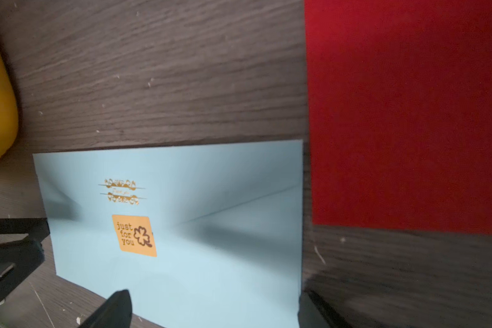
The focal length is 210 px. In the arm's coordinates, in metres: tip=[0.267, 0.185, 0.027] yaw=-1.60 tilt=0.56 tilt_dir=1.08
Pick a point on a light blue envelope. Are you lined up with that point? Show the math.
Light blue envelope: at (217, 196)
Going straight down, the gripper lands at: (237, 278)
Offset right in the picture ≈ -0.011 m
Offset up in the picture ≈ 0.040 m
Picture right, in the arm's axes = (cos(yaw), sin(yaw)) = (cos(-1.60), sin(-1.60)) = (-0.029, -1.000)
Picture up, in the arm's axes = (-sin(yaw), cos(yaw)) = (1.000, -0.029)
Move = offset right × picture right + offset up × picture up = -0.011 × (-0.029, -1.000) + 0.040 × (1.000, -0.029) = (0.040, 0.010) m
Target = tip + move = (0.267, 0.185) + (0.040, 0.010) = (0.307, 0.195) m
Distance to move = √(0.040² + 0.010²) = 0.041 m
Lined up (within 0.02 m)? 0.041 ≥ 0.02, so no
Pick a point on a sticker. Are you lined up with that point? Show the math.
Sticker: at (132, 227)
Going straight down, the gripper lands at: (237, 278)
Offset right in the picture ≈ -0.076 m
Offset up in the picture ≈ 0.010 m
Picture right, in the arm's axes = (cos(yaw), sin(yaw)) = (cos(-1.60), sin(-1.60)) = (-0.029, -1.000)
Picture up, in the arm's axes = (-sin(yaw), cos(yaw)) = (1.000, -0.029)
Move = offset right × picture right + offset up × picture up = -0.076 × (-0.029, -1.000) + 0.010 × (1.000, -0.029) = (0.012, 0.076) m
Target = tip + move = (0.267, 0.185) + (0.012, 0.076) = (0.279, 0.261) m
Distance to move = √(0.012² + 0.076²) = 0.077 m
Lined up (within 0.02 m)? 0.077 ≥ 0.02, so no
